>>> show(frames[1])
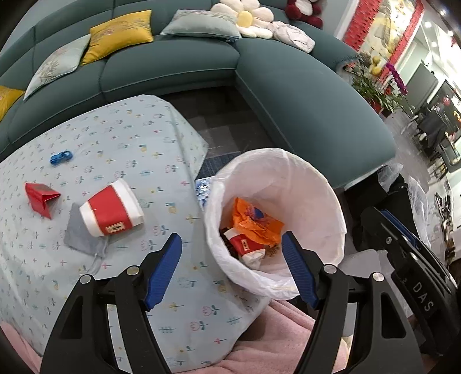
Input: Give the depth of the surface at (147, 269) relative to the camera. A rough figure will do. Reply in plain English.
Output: Close to 76 millimeters.
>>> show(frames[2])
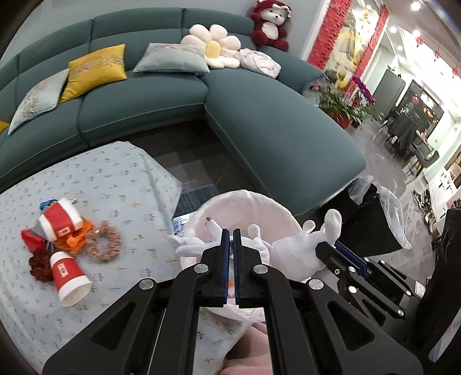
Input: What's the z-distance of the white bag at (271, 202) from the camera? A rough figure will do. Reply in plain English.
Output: Looks like 375 millimeters.
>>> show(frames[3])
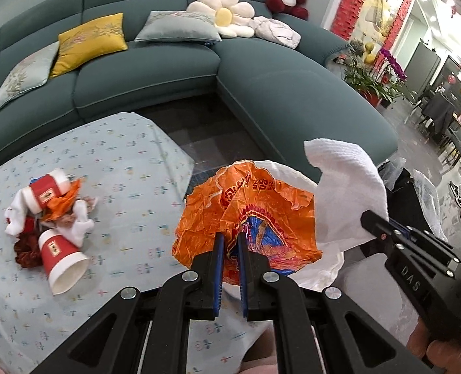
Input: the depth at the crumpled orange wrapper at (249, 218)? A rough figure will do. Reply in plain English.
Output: The crumpled orange wrapper at (249, 218) sits about 136 millimeters away.
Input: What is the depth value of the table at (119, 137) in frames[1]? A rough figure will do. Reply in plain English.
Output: I'd say 313 millimeters.
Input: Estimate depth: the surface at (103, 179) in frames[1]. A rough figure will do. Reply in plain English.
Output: Its depth is about 265 millimeters.
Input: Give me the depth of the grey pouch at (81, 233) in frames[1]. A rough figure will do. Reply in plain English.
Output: Maybe 213 millimeters.
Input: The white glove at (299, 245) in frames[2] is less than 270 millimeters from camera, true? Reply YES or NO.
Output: YES
